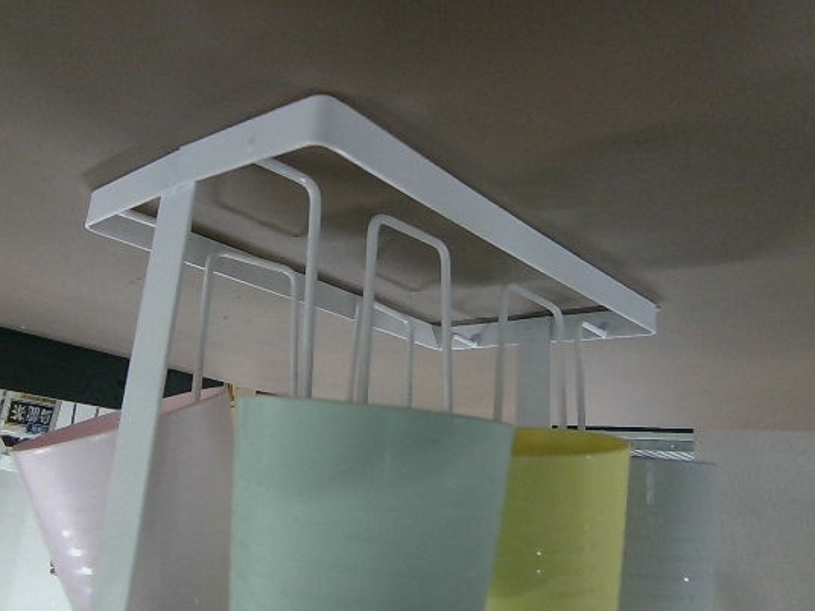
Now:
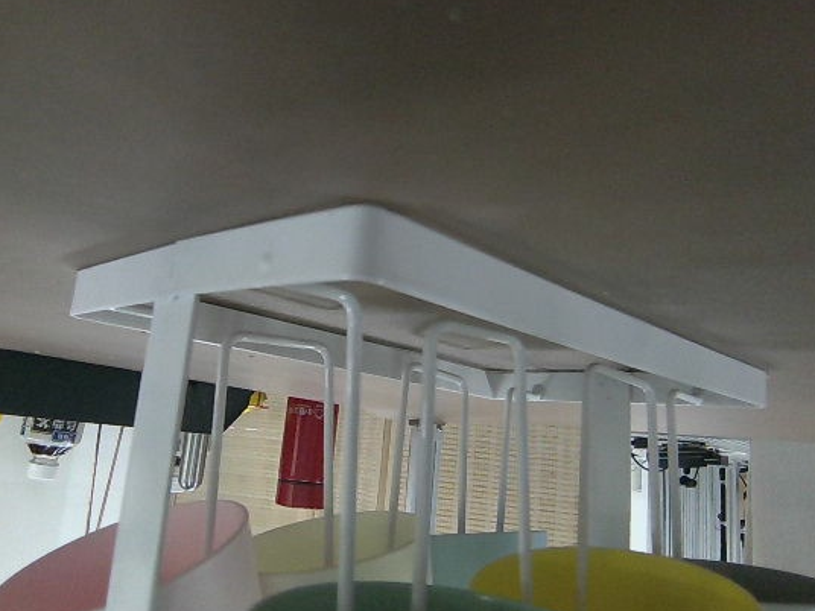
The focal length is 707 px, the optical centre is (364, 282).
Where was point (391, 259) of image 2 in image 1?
[341, 133]
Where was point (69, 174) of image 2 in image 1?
[111, 69]
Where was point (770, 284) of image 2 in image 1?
[620, 179]
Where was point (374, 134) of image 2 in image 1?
[327, 23]
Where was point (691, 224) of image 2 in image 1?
[546, 109]
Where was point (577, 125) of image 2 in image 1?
[452, 12]
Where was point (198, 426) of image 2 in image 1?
hidden
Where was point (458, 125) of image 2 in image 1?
[380, 13]
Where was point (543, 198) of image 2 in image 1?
[443, 84]
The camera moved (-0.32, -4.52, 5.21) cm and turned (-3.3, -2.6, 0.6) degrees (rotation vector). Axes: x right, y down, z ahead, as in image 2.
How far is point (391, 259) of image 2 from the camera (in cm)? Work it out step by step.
In image 1: (341, 133)
Lens distortion: small
Corrected for the turn = (341, 133) rotated by (3.3, 2.6, -0.6) degrees = (371, 90)
Shift in y = 90 - 259 = -169 px
Pixels from centre = 90 - 282 = -192 px
Depth = (focal length · move down - pixels from centre · move ahead) / shift = (707 · (-4.52) - (-192) · 5.21) / (-169) = (-3195.64 - (-1000.32)) / (-169) = -2195.32 / (-169) = 13.0 cm
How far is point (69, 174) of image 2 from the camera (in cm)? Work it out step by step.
In image 1: (111, 69)
Lens distortion: small
Corrected for the turn = (111, 69) rotated by (3.3, 2.6, -0.6) degrees = (140, 30)
Shift in y = 30 - 174 = -144 px
Pixels from centre = 30 - 282 = -252 px
Depth = (focal length · move down - pixels from centre · move ahead) / shift = (707 · (-4.52) - (-252) · 5.21) / (-144) = (-3195.64 - (-1312.92)) / (-144) = -1882.72 / (-144) = 13.1 cm
